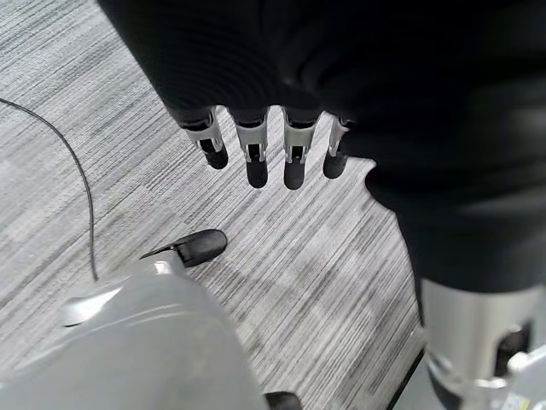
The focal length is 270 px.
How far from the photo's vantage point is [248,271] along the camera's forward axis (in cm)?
55.3

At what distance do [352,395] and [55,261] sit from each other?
0.646 m

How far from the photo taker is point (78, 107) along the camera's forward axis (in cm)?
50.5

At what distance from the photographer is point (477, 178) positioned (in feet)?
0.264

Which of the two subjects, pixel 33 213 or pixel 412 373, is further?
pixel 412 373

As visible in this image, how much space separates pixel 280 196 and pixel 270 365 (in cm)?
35.1

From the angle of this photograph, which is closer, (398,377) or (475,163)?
(475,163)

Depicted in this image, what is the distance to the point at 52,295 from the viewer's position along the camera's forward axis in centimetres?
45.6

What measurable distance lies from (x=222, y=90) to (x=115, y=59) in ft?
2.030

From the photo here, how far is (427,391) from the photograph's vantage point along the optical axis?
526 millimetres

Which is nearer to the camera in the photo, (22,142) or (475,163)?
(475,163)

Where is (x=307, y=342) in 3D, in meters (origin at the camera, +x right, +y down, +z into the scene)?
(0.062, 0.260, 0.569)

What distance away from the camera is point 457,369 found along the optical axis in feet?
0.220

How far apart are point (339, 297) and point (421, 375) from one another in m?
0.225

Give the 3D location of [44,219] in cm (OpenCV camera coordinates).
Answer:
(-41.4, -0.1, 47.1)

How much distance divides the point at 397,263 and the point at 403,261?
1.9 centimetres

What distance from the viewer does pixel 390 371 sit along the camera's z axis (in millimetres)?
614

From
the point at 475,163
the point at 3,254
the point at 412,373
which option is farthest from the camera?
the point at 412,373

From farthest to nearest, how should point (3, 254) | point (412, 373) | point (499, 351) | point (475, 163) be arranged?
1. point (412, 373)
2. point (3, 254)
3. point (475, 163)
4. point (499, 351)

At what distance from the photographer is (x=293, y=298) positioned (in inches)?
22.52

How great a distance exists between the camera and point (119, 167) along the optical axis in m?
0.510

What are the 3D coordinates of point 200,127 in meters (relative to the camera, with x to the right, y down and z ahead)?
(-0.040, -0.047, 0.136)

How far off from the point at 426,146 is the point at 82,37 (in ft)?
2.370
